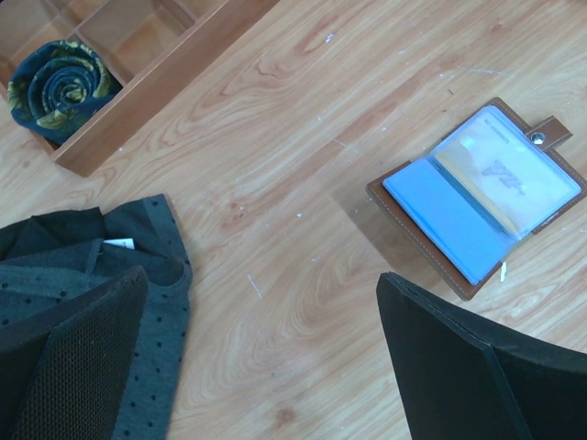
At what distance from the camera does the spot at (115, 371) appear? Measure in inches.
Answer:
Its depth is about 4.5 inches.
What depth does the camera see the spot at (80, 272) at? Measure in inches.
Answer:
The spot at (80, 272) sits about 11.5 inches away.
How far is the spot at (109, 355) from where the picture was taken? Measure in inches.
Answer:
4.3 inches or so.
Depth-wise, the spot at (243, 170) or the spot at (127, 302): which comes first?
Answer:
The spot at (127, 302), by the look of it.
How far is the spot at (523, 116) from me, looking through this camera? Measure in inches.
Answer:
It's 13.3 inches away.
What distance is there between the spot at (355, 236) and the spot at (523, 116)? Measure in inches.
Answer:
About 6.7 inches, straight-line.
